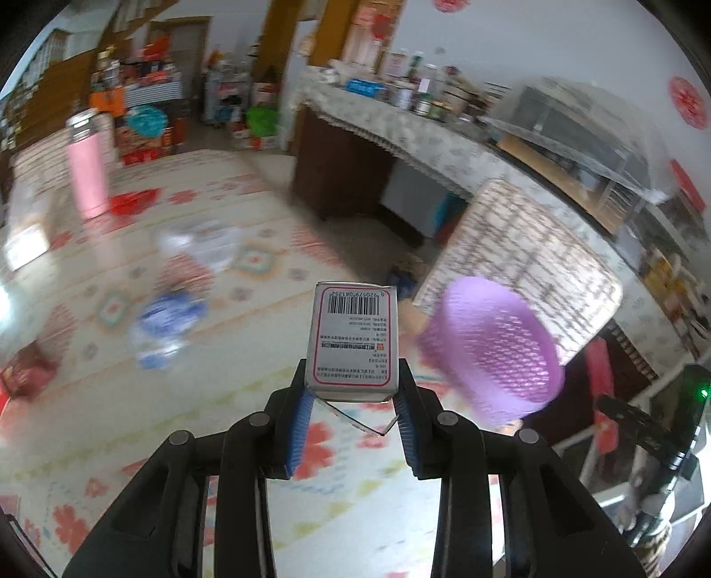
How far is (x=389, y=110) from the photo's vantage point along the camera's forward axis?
3.153 ft

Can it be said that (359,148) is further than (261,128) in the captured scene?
No

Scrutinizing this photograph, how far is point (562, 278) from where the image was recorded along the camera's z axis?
0.46 m

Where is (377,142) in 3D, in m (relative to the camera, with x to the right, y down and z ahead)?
(0.106, -0.681, 1.075)

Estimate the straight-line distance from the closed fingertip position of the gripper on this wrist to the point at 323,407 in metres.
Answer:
0.11

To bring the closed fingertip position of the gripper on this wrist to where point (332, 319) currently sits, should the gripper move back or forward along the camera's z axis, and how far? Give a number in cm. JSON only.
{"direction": "back", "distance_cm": 2.4}

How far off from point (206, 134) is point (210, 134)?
0.06 meters

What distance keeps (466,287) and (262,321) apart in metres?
0.29

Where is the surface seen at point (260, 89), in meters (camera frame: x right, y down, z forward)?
(-1.193, -2.631, 2.601)

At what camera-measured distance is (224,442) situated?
0.204 ft

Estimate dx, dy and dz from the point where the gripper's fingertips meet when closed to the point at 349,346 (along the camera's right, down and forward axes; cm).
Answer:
(-0.1, -1.6, -2.9)

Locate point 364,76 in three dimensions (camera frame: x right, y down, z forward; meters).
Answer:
(0.055, -1.199, 1.137)

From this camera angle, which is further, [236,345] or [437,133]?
[437,133]

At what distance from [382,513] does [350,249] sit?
1.55 metres

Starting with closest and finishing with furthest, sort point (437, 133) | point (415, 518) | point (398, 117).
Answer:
point (415, 518)
point (437, 133)
point (398, 117)

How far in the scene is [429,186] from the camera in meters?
1.57

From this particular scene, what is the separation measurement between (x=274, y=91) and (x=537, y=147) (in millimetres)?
3247

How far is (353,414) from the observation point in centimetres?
22.2

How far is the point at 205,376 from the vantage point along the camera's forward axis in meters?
0.21

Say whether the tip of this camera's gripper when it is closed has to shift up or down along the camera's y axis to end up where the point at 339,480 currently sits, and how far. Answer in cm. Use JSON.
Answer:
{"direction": "down", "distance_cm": 11.0}

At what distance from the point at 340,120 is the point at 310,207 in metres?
0.64

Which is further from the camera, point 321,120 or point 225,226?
point 321,120

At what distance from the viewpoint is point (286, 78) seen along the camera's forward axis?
7.134 feet

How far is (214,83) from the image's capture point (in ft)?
8.02

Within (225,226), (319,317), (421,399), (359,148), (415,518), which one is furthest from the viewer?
(359,148)

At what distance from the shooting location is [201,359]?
216mm

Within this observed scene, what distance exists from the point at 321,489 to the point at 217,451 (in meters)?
0.15
